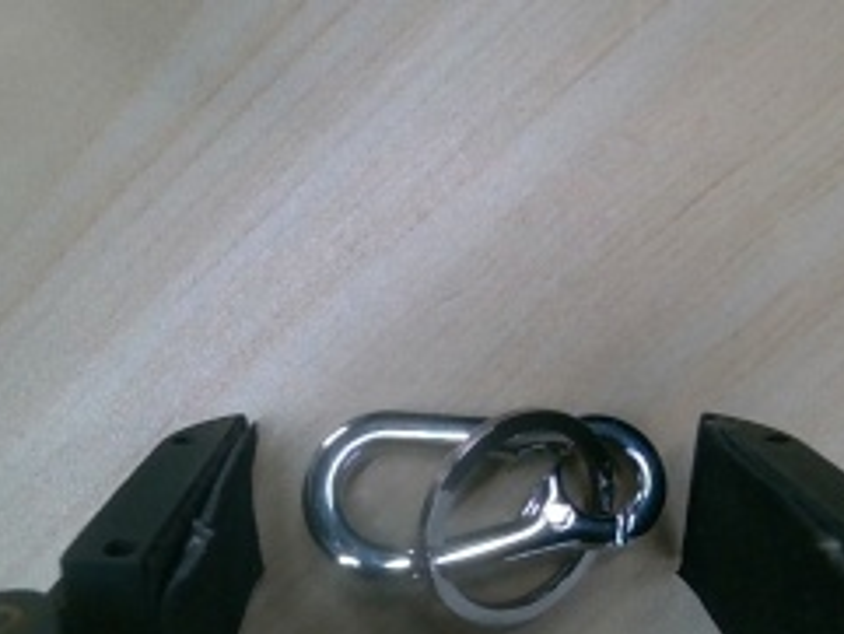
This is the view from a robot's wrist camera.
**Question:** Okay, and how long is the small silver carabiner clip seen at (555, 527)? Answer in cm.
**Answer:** I'd guess 4.5 cm.

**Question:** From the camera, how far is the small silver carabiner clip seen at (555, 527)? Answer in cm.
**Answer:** 10.2 cm.

